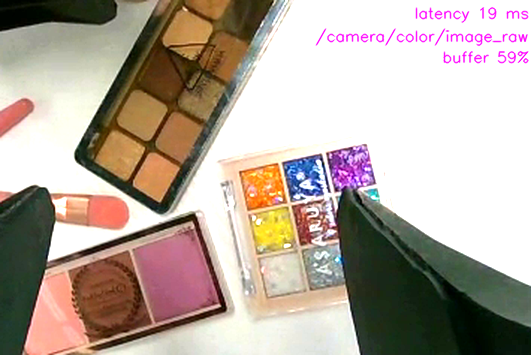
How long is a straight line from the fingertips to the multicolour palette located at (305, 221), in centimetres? 11.2
